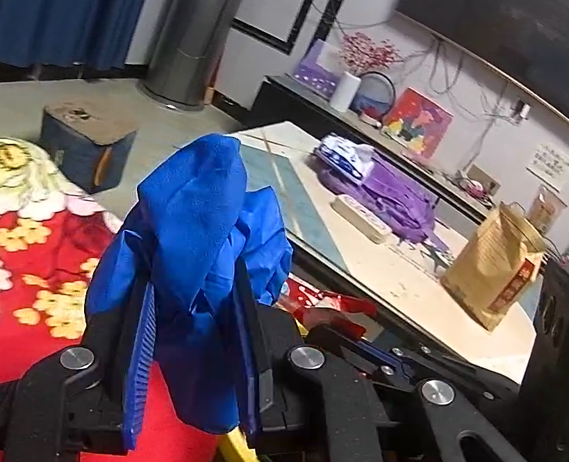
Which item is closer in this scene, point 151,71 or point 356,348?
point 356,348

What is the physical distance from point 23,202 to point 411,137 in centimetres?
203.9

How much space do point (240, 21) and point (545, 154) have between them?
6.271 ft

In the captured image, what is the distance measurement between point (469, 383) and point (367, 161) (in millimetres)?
1002

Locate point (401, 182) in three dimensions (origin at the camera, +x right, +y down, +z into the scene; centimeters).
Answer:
(36.6, -14.1, 129.3)

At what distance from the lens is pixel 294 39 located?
230.7 centimetres

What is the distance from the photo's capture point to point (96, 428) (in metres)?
0.061

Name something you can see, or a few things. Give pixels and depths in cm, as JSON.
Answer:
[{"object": "crumpled blue glove", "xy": [198, 235], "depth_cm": 10.2}, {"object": "wall TV", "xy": [514, 12], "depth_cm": 171.9}, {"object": "brown paper bag", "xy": [493, 262], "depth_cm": 89.5}]

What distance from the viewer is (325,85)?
2.203 metres

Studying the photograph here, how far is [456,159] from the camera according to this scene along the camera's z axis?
2.109 metres

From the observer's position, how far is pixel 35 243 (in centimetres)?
31.7

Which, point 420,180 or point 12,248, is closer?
point 12,248

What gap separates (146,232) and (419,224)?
1125 millimetres

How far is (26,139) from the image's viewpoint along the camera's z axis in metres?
1.399

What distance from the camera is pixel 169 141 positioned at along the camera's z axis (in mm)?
1944

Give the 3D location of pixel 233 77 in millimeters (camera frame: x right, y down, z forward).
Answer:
(-299, -949, 2522)

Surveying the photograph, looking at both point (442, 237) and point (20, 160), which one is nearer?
point (20, 160)

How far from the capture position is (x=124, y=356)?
75 millimetres
